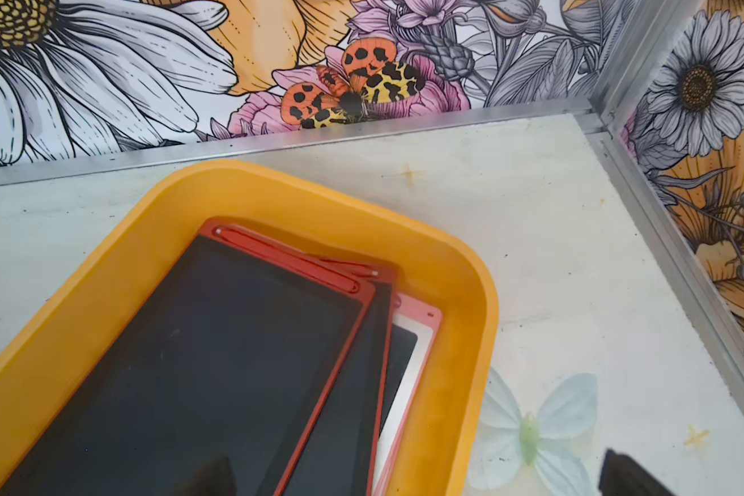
If the gripper closed right now aiming at the top writing tablet at <190, 369>, on which side of the top writing tablet at <190, 369>, from the camera's view, would the gripper close, left or right?
=> right
Should a hand pushing the top writing tablet at <190, 369> toward the gripper rest on its left side, camera's view?
=> yes
